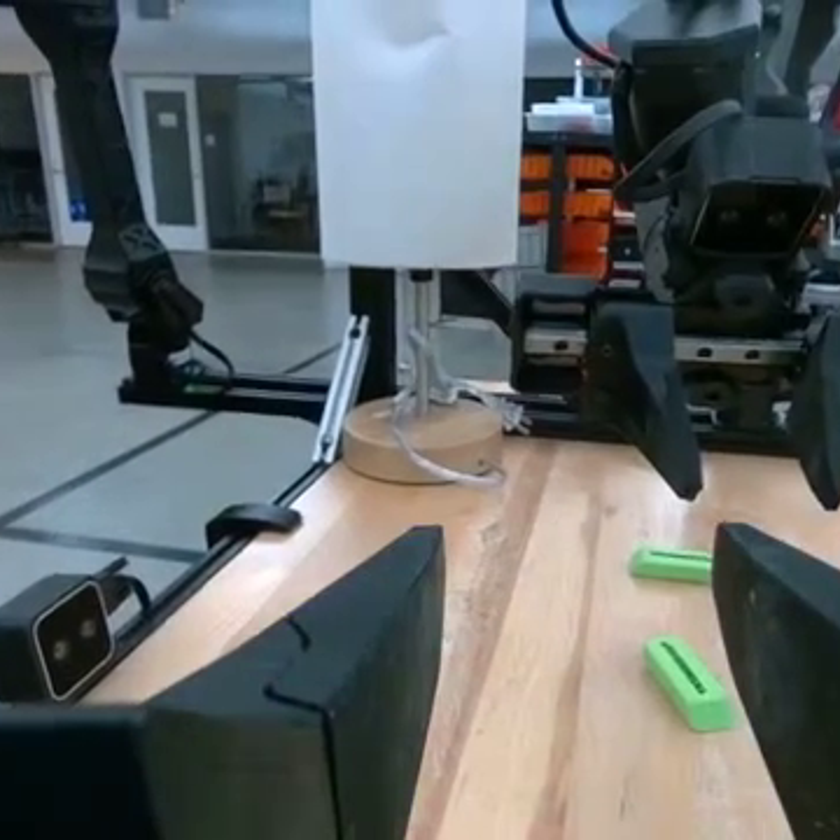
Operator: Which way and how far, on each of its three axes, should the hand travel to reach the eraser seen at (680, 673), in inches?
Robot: right by 3 inches / down by 7 inches / forward by 8 inches
